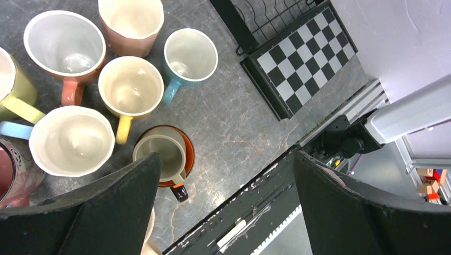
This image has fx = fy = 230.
If you edit the photo so the pink cup at (22, 175) and the blue cup at (190, 65) trade places, would the blue cup at (190, 65) then be on the left or right of the pink cup at (22, 175)? -> Left.
Does moving the pink cup at (22, 175) a short way to the left in the image take it farther from the yellow cup at (130, 79)? -> Yes.
Would the blue cup at (190, 65) need a longer hook than the pink cup at (22, 175) to pull it in to the camera? -> Yes.
Would a rightward sideways sweep of the gripper, in the camera's view, be the direction that could clip the blue cup at (190, 65)? -> No.
If an object at the centre and the yellow cup at (130, 79) were listed from left to right, would the yellow cup at (130, 79) be listed after or before the centre object? -> Before.
